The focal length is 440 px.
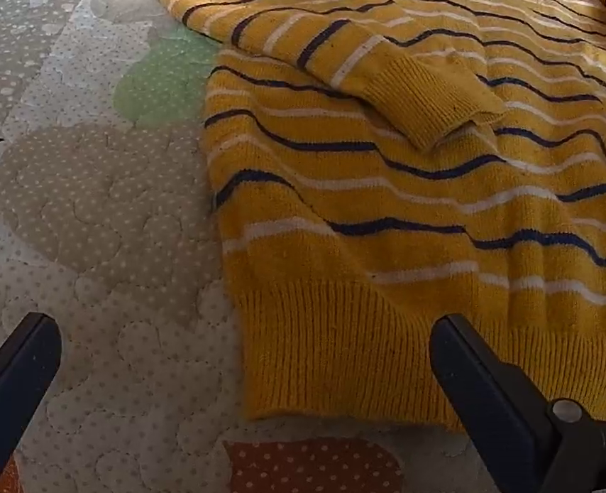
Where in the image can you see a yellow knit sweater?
(461,165)

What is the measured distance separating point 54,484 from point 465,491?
14.3 cm

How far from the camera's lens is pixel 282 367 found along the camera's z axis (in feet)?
0.441

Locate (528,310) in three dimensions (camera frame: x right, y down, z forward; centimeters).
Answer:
(8.6, 2.6, 15.0)

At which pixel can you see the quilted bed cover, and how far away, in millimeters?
[79, 207], 159 millimeters

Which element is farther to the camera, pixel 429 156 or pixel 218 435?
pixel 429 156

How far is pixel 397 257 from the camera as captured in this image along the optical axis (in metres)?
0.158

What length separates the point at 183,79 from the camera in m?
0.213

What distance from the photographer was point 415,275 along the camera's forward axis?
15.5 cm

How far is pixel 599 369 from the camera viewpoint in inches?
5.41

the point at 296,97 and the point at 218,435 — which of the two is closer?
the point at 218,435

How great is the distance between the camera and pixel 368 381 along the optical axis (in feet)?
0.441

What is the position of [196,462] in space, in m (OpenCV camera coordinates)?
(-0.033, 0.072, 0.129)

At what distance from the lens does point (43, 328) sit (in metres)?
0.092

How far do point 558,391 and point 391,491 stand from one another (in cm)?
7.0

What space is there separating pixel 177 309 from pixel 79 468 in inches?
2.68

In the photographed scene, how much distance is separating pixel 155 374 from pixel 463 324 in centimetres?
9.8

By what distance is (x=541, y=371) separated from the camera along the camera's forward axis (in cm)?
14.0

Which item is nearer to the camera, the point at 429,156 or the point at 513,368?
the point at 513,368
